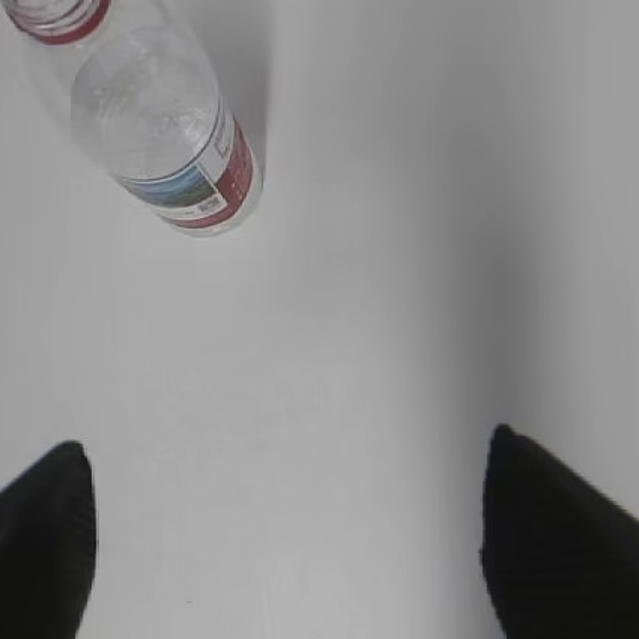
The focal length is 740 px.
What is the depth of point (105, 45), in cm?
23.9
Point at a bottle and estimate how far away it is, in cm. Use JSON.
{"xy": [122, 74], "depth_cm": 25.3}
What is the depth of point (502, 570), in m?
0.111
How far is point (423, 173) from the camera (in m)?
0.415
